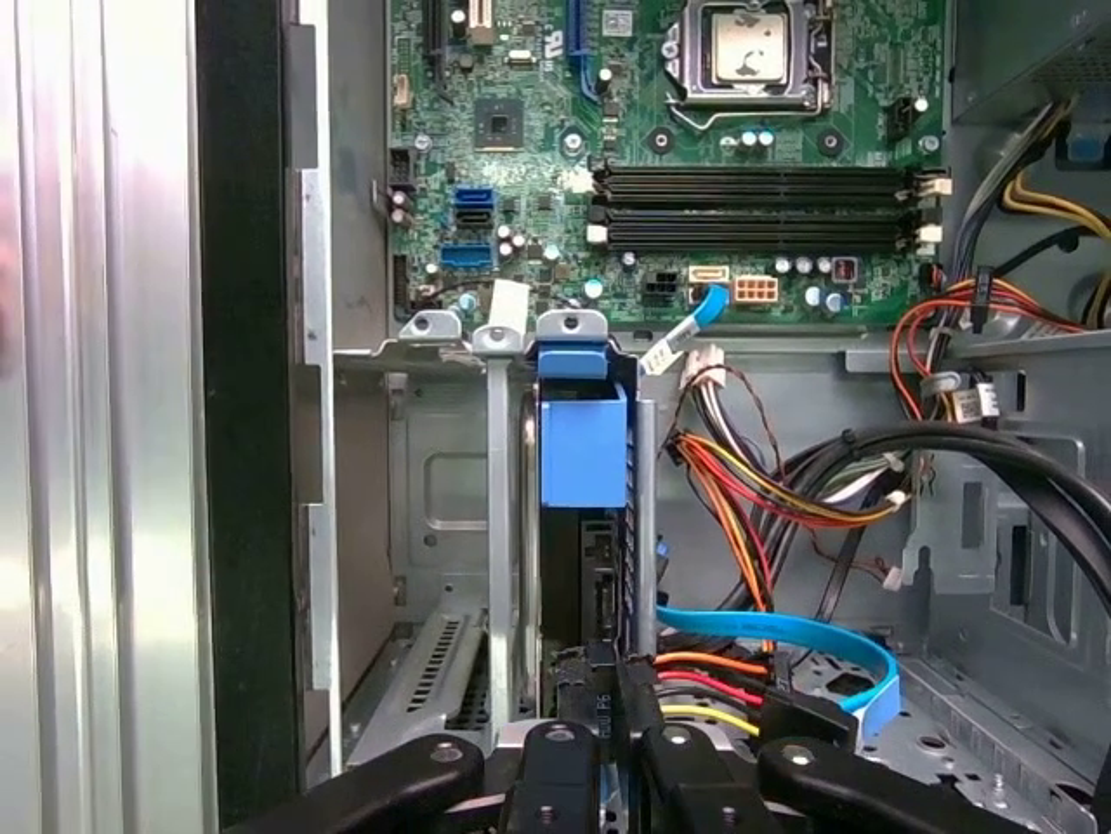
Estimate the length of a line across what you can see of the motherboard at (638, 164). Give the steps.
Actual size ≈ 24.7 cm
Endpoints: (389, 164), (943, 164)
Apparent size = 943 - 389 = 554 px
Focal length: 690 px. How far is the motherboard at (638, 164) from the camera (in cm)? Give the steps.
Depth = focal length * actual size / apparent size = 690 * 24.7 / 554 = 30.8 cm
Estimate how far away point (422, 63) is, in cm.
30.5
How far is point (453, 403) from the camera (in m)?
0.327
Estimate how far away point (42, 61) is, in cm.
32.3
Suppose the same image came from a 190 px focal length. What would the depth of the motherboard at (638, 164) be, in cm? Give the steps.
Depth = focal length * actual size / apparent size = 190 * 24.7 / 554 = 8.5 cm
